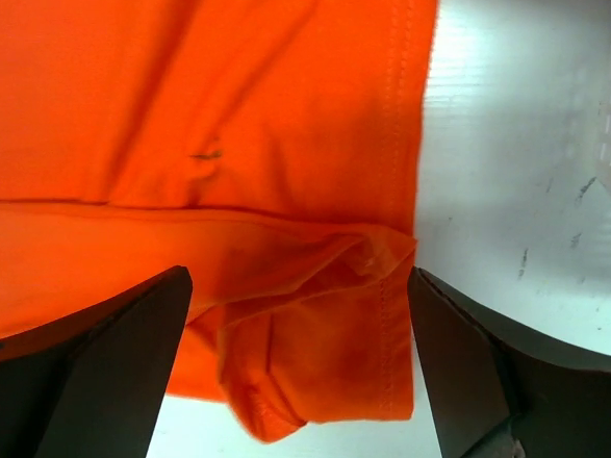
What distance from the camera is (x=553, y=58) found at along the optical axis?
16.5cm

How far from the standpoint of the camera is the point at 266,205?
0.20m

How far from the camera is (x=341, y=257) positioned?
7.51 inches

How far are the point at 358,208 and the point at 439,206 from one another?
0.124 ft

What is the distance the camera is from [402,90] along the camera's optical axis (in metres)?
0.17

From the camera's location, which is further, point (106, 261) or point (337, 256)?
point (106, 261)

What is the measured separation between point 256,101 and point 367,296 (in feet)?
0.35

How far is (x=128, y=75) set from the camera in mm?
188

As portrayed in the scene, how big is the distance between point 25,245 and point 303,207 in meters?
0.15

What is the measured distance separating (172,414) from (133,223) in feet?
0.40

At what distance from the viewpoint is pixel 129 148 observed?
0.20 meters

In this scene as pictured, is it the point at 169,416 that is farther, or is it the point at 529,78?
the point at 169,416

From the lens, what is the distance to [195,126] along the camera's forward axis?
191 millimetres

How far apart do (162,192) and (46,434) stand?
0.468 ft

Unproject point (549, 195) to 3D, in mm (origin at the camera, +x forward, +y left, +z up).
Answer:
(180, -110, 15)

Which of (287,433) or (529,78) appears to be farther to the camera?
(287,433)

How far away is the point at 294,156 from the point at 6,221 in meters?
0.16

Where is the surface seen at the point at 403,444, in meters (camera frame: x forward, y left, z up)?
(0.231, -0.056, -0.125)

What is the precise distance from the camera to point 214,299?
0.20 metres

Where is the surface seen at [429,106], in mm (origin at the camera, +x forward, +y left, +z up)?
(177, -54, 53)

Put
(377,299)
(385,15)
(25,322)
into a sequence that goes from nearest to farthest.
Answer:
(385,15) < (377,299) < (25,322)

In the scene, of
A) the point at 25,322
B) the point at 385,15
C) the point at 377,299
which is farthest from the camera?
the point at 25,322

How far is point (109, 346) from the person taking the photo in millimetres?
93
